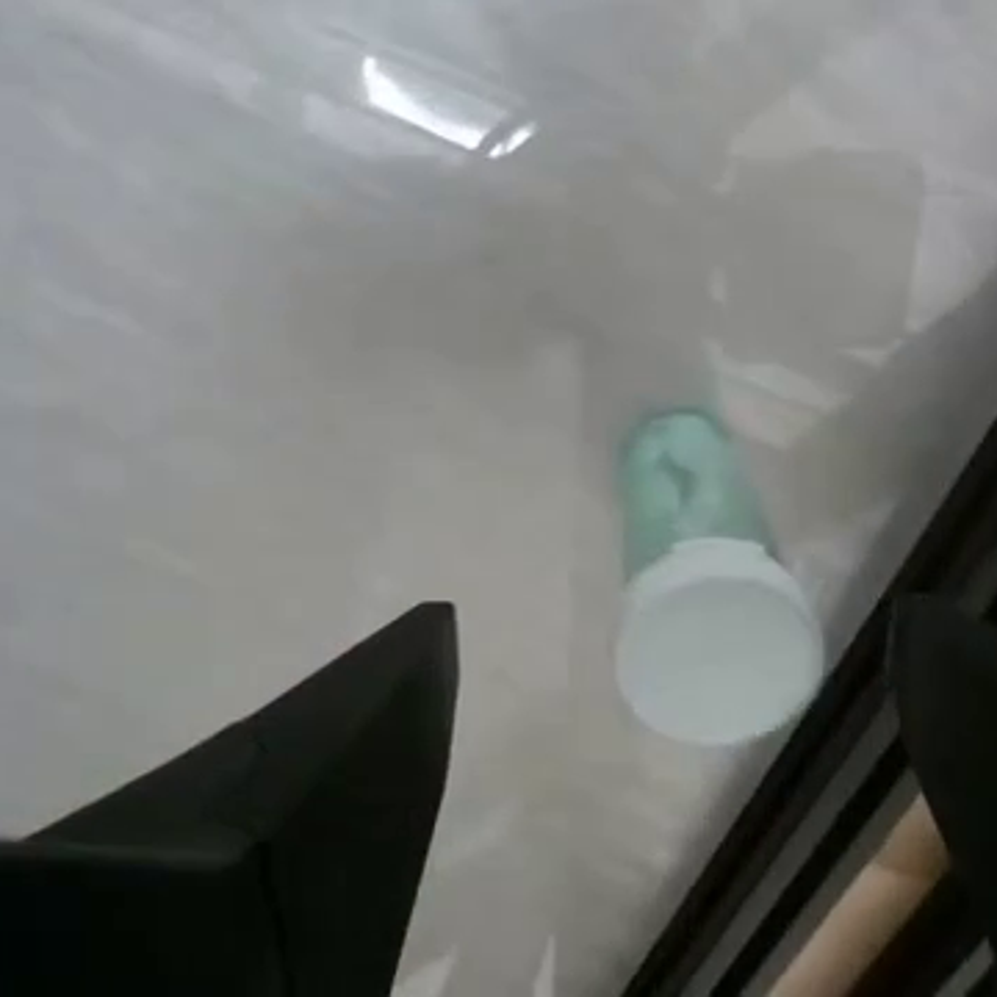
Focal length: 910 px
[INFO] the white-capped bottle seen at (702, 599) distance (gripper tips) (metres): 0.009
